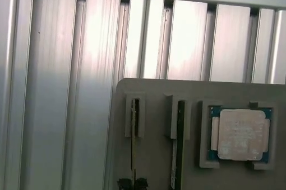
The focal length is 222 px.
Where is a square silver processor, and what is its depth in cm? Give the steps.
Location: (239, 134)
Edge pixels: (241, 160), (244, 109)
Apparent size = √((244 − 241)² + (160 − 109)²) = 51 px
Physical size ≈ 4.3 cm
Distance = focal length × physical size / apparent size = 222 × 4.3 / 51 = 18.7 cm
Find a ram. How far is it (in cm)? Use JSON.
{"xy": [134, 119], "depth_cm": 17.3}
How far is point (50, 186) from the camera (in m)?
0.20
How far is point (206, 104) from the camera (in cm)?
18.4
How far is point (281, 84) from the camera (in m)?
0.20
